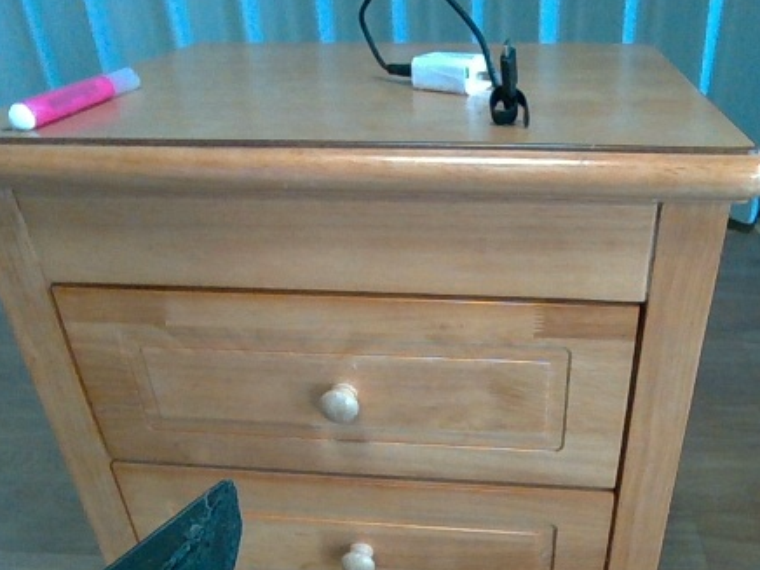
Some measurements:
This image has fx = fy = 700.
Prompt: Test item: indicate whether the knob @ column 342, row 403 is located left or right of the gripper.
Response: left

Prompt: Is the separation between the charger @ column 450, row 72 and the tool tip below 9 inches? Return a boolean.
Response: false

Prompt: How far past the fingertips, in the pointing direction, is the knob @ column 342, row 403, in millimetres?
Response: 289

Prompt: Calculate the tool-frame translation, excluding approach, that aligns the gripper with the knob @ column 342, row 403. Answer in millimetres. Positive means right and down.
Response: -82, 185

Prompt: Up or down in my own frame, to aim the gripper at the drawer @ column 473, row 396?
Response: down

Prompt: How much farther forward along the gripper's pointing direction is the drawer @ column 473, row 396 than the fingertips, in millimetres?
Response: 299

